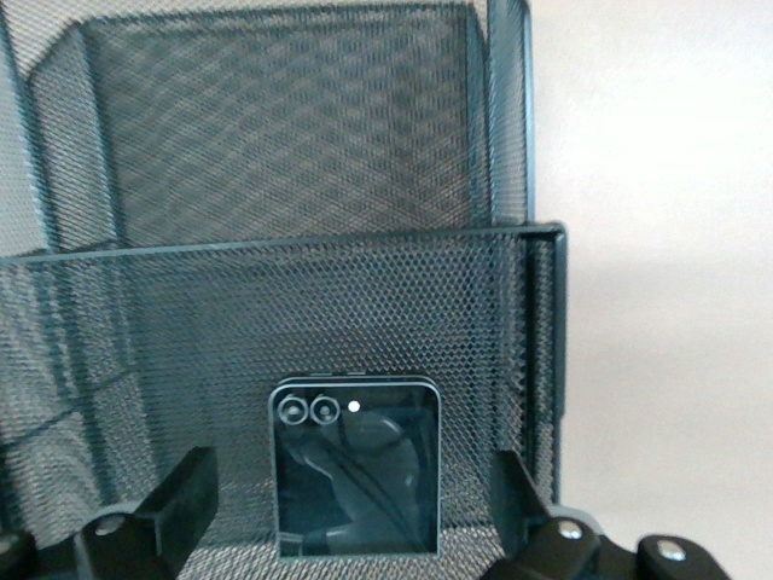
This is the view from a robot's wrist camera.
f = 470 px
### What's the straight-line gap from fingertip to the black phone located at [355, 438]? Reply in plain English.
3.1 cm.

